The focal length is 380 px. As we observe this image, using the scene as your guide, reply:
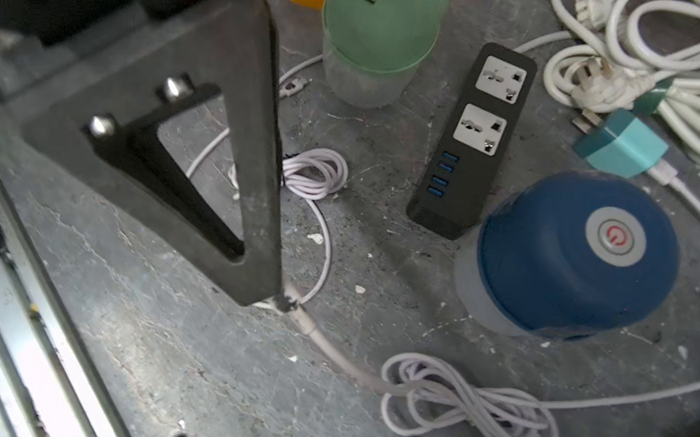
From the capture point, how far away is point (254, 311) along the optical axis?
29.0 centimetres

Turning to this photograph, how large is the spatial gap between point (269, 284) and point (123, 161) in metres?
0.05

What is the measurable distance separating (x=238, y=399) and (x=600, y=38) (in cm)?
41.2

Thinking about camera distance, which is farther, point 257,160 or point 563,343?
point 563,343

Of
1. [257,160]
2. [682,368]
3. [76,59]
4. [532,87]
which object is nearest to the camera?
[76,59]

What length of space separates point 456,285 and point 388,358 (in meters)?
0.07

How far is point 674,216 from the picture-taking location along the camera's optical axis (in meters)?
0.35

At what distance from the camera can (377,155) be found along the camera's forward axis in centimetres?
34.2

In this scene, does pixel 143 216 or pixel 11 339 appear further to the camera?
pixel 11 339

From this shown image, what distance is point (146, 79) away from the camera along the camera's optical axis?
0.261 feet

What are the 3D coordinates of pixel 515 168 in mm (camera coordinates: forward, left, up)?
(351, -138, 39)

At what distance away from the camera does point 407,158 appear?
13.53 inches

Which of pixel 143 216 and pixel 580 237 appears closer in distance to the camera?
pixel 143 216

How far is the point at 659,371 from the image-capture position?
1.024 feet

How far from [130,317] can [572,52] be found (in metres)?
0.43

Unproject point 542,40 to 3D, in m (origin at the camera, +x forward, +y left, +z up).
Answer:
(0.387, -0.174, 0.153)

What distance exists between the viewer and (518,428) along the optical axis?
0.938 feet

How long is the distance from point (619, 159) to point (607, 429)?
0.19 meters

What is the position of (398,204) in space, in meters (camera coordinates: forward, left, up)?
(0.330, -0.038, 0.011)

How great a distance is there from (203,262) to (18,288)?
10.87 inches

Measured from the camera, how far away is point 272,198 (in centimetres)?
10.7

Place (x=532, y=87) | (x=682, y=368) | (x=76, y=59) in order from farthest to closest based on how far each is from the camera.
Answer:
1. (x=532, y=87)
2. (x=682, y=368)
3. (x=76, y=59)

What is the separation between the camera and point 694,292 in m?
0.33
